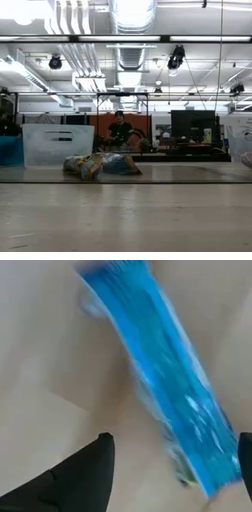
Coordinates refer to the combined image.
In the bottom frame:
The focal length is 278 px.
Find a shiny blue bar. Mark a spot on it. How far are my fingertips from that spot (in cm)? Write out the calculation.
Where the fingertips would meet: at (184, 447), depth ≈ 10.9 cm
Shiny blue bar: at (162, 384), depth ≈ 11.6 cm
Forward = object depth - fingertip depth = 11.6 - 10.9 = 0.7 cm
Right of the fingertips ≈ -0.8 cm
Down from the fingertips ≈ -2.5 cm
Distance = sqrt(forward^2 + right^2 + down^2) = sqrt(0.7^2 + (-0.8)^2 + (-2.5)^2) = 2.7 cm
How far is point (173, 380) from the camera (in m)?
0.117
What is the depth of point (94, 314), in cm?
13.9
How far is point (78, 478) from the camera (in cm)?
6.9
